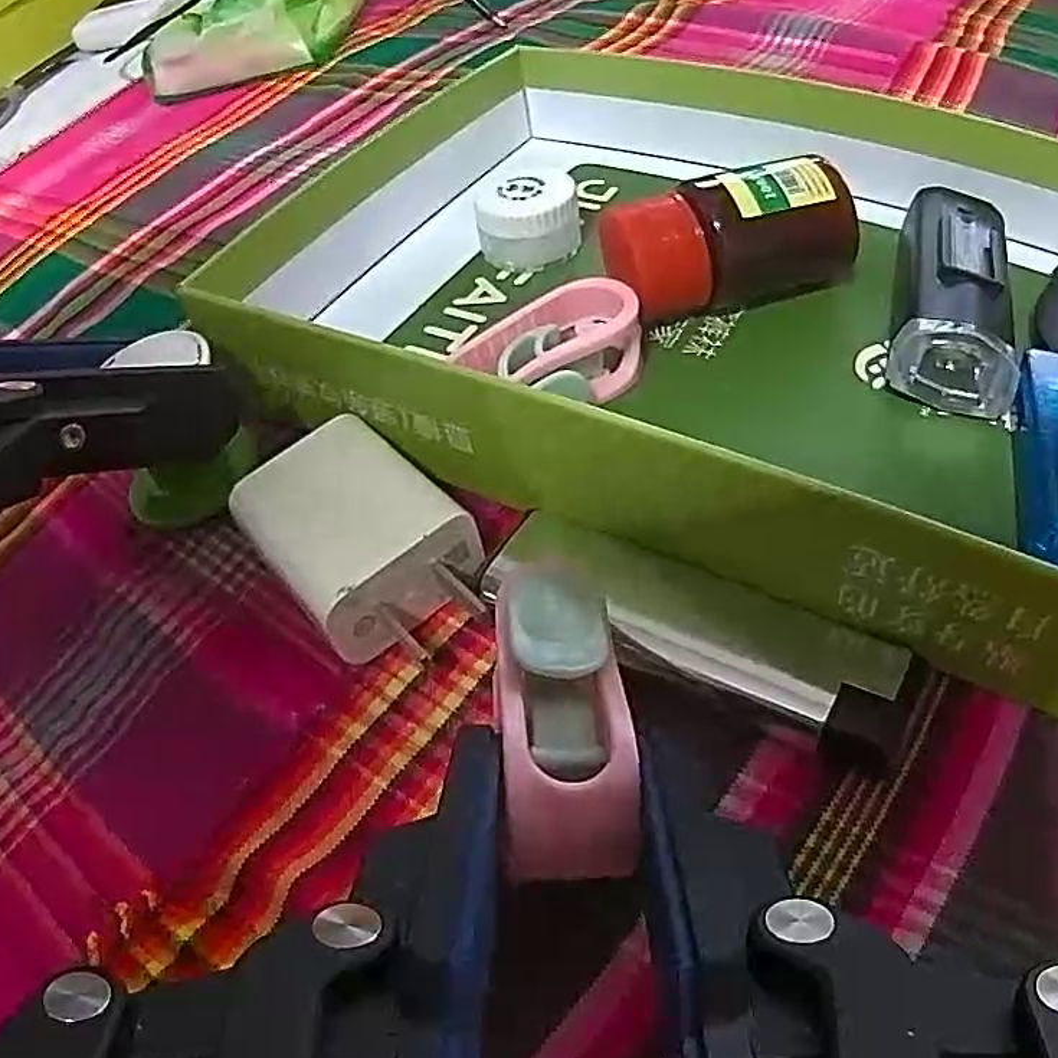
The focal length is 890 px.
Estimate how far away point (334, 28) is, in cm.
37.5
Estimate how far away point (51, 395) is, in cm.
13.4
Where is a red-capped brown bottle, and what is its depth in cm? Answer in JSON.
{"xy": [739, 236], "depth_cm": 18.4}
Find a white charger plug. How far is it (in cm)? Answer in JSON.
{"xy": [357, 539], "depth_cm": 15.0}
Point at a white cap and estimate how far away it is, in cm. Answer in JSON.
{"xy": [523, 222], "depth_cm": 21.2}
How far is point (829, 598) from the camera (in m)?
0.14
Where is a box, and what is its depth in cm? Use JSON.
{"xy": [753, 488], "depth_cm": 13.1}
